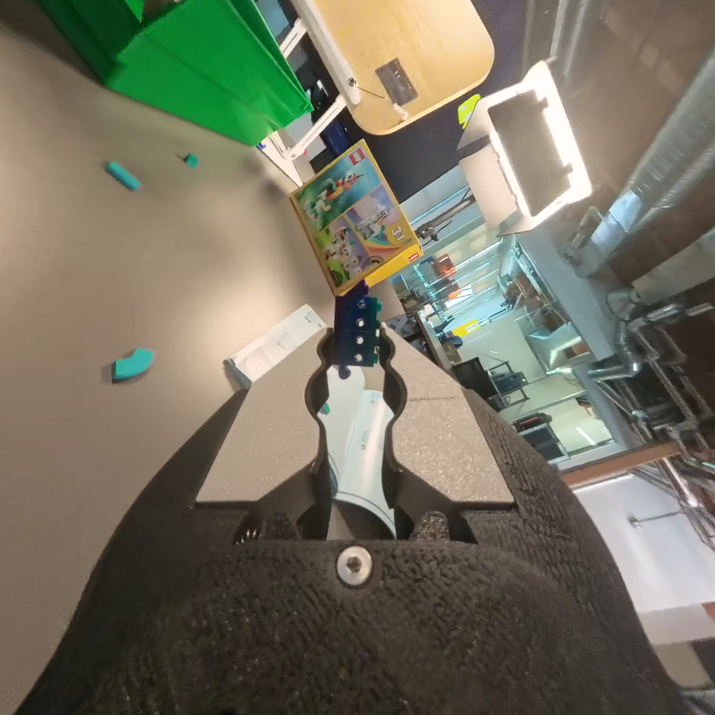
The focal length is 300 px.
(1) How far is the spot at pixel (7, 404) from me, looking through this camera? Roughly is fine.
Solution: 10 cm
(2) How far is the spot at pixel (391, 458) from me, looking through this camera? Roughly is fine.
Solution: 7 cm
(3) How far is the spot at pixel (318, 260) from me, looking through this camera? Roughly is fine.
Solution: 47 cm
